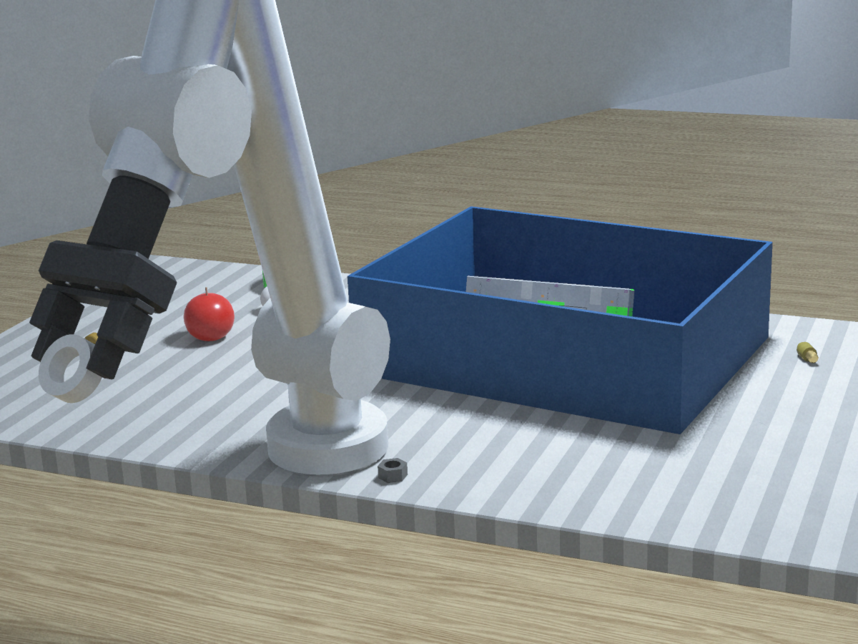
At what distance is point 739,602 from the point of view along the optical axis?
258.7 cm

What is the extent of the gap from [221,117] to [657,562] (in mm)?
550

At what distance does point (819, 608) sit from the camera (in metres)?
2.558

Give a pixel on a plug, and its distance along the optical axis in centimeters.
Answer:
(807, 352), 167.9 centimeters

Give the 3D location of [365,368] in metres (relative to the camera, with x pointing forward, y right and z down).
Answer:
(1.457, -0.063, 0.046)

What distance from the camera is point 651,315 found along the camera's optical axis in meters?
1.825

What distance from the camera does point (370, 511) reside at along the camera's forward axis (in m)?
1.420

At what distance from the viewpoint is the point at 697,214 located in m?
4.777

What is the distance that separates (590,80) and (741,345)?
15.196ft

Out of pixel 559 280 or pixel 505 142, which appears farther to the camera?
pixel 505 142

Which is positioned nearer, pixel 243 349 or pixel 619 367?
pixel 619 367

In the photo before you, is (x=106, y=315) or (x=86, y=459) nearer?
(x=106, y=315)

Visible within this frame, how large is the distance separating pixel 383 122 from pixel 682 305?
12.682 feet

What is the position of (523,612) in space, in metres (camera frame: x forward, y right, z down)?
(2.583, 0.165, 0.511)

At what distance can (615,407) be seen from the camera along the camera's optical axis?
154.8cm

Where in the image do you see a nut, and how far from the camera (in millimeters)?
(392, 470), 1440 millimeters

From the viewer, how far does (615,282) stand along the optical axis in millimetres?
1834

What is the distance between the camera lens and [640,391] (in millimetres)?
1526

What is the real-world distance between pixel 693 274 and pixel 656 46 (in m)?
4.763
